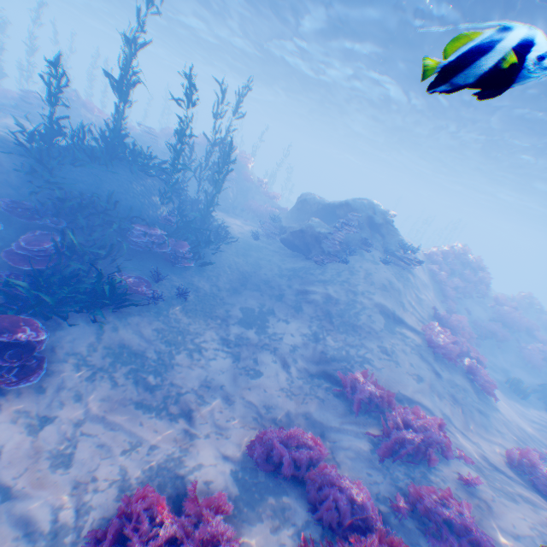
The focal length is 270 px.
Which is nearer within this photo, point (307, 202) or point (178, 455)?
point (178, 455)

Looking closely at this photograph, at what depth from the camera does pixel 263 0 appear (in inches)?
647

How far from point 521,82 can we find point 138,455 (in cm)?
742

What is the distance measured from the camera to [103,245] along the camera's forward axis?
8.67 m

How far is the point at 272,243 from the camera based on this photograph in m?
16.2

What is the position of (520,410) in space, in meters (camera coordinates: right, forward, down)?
(11.35, 12.55, 6.29)

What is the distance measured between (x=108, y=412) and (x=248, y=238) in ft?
36.1

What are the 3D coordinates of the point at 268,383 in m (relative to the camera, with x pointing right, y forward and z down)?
(-0.14, 7.95, 3.19)

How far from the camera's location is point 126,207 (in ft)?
33.9

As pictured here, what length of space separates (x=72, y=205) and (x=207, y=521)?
9.35 m

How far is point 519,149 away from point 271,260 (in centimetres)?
2243

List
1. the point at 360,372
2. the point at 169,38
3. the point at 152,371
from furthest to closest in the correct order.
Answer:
the point at 169,38 > the point at 360,372 > the point at 152,371

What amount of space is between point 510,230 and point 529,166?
177 feet

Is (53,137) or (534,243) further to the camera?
(534,243)

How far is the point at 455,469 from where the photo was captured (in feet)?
20.6

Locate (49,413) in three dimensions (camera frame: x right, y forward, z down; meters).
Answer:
(-4.54, 5.55, 2.84)

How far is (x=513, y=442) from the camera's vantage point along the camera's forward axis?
28.5ft

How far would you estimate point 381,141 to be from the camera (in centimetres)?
3647

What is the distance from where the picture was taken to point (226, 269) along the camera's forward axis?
11516 mm

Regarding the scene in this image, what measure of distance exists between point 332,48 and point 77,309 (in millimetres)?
21642

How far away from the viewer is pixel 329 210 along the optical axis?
16.3m

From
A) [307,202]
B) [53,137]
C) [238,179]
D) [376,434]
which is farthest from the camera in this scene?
[238,179]

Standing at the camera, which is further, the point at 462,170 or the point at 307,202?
the point at 462,170
